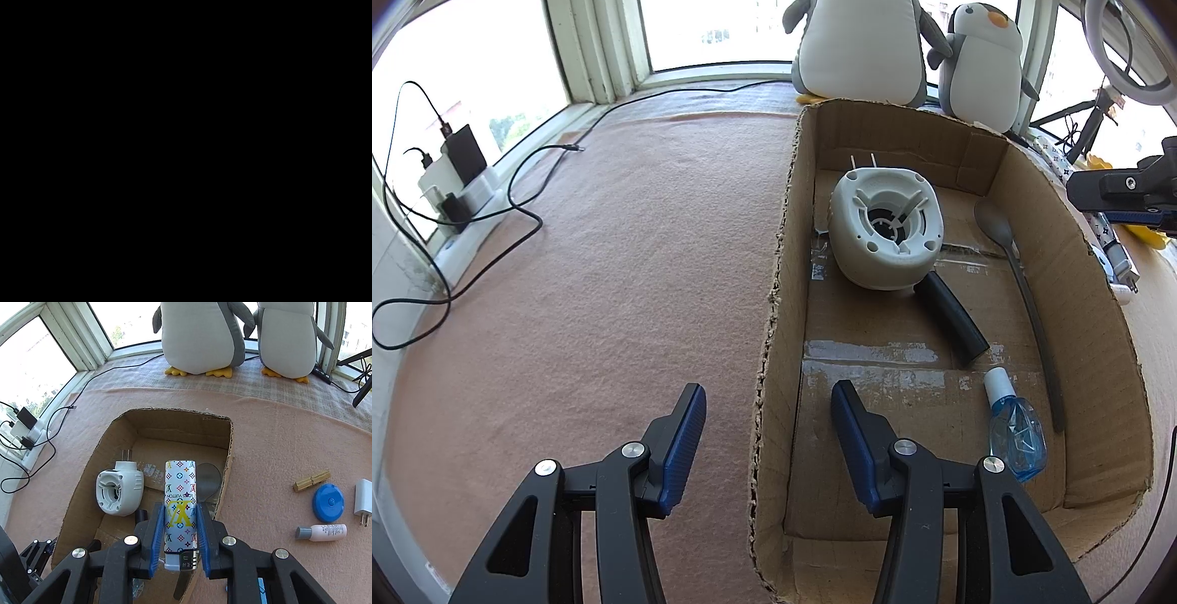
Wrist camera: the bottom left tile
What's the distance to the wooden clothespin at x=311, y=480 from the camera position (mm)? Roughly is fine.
176

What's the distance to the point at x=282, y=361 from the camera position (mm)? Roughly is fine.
263

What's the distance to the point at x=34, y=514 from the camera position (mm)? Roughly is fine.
260

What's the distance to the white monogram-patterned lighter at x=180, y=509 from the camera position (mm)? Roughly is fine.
108

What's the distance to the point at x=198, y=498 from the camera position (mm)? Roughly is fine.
195

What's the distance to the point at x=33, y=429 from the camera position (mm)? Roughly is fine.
339

